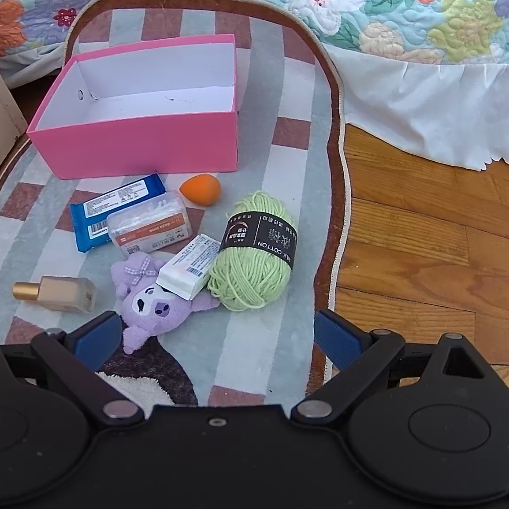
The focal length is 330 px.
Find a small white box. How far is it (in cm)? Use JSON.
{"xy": [187, 267], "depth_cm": 33.2}
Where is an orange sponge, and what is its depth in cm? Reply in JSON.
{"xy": [201, 190], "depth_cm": 39.8}
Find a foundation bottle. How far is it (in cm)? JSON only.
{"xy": [57, 293], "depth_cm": 34.0}
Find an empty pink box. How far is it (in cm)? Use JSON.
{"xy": [141, 143], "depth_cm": 39.7}
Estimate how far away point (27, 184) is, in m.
0.473
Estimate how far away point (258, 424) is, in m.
0.054
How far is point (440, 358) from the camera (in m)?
0.066
